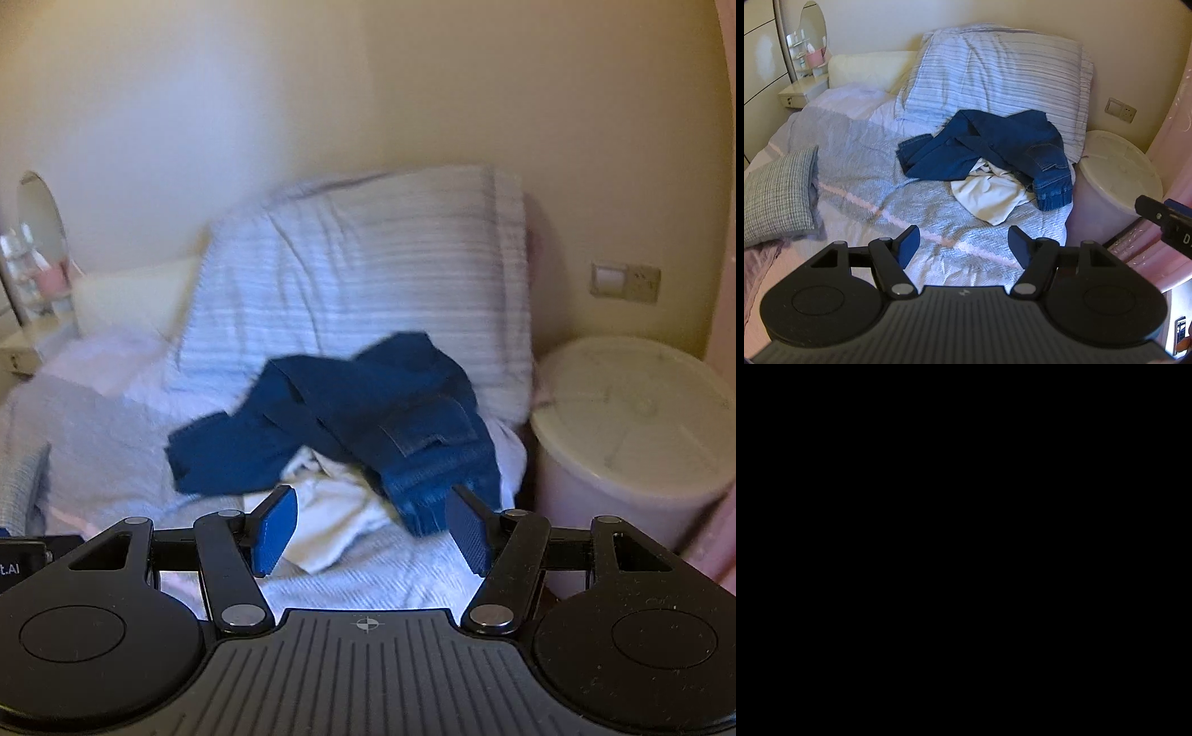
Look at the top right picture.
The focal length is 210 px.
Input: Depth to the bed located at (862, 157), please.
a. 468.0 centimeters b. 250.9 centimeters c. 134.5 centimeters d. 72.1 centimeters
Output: d.
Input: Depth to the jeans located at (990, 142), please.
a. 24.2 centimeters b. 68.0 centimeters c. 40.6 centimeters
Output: b.
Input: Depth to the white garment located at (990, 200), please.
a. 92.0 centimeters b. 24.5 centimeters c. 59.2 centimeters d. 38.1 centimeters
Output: c.
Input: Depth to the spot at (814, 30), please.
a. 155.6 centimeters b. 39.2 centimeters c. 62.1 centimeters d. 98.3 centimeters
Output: d.
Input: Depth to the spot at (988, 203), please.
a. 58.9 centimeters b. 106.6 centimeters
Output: a.
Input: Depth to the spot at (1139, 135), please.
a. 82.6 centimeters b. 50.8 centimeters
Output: a.
